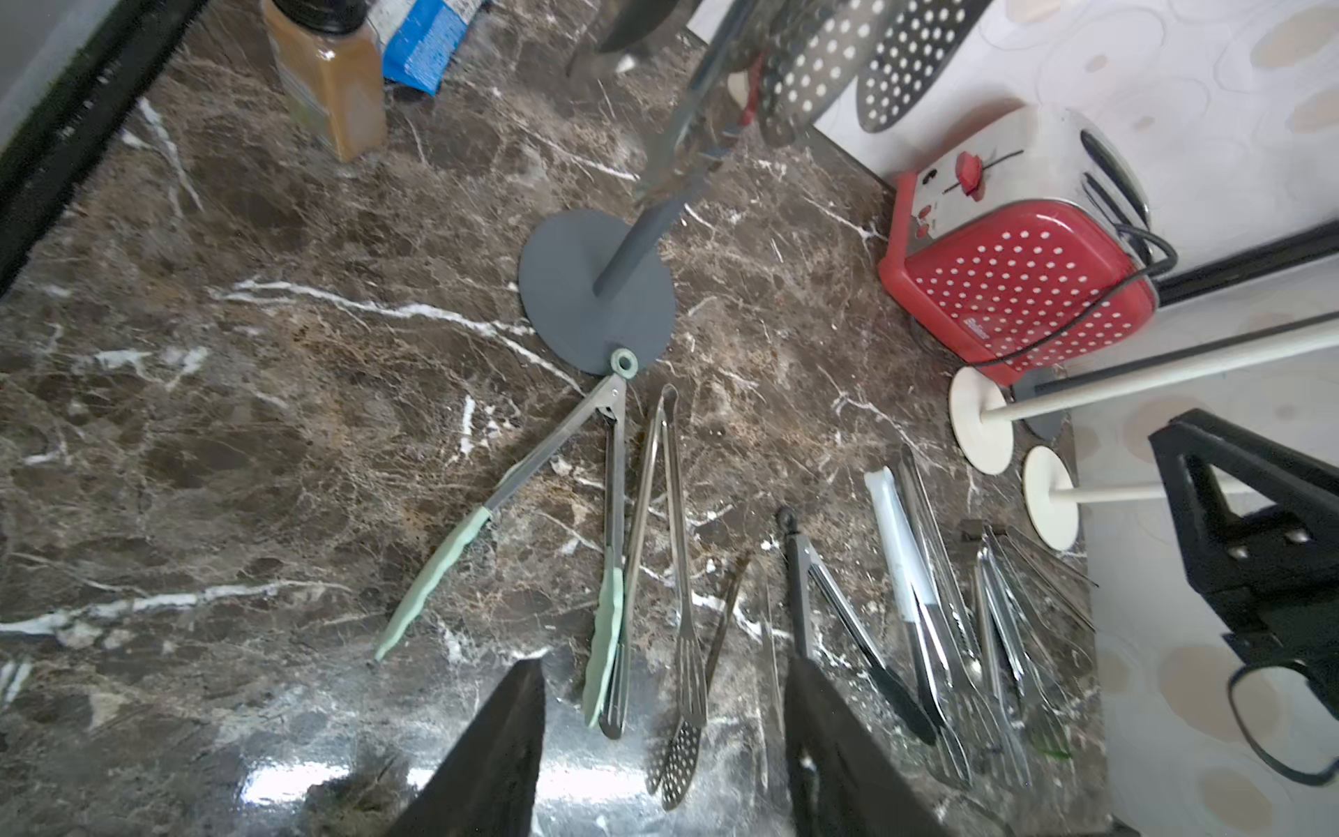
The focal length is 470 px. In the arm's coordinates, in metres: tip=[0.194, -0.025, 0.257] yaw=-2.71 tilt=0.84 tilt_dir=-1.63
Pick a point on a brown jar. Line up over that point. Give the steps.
Brown jar: pixel (323, 39)
Going straight down, the gripper lands at: (489, 587)
Gap right in the image ≈ -0.118 m
Gap up in the image ≈ 0.267 m
Image right, in the arm's axes = (cos(yaw), sin(yaw)) = (cos(-2.71), sin(-2.71)) = (-0.908, -0.418)
Image up, in the arm's axes = (-sin(yaw), cos(yaw)) = (0.418, -0.908)
Move = gap right * image right + gap up * image up = -0.118 * (-0.908, -0.418) + 0.267 * (0.418, -0.908) = (0.219, -0.193) m
New position = tip + move = (0.194, -0.025) + (0.219, -0.193) = (0.413, -0.218) m
Distance to move = sqrt(0.219^2 + (-0.193)^2) = 0.292 m
Lined up before moving (within 0.02 m)? 0.292 >= 0.02, so no
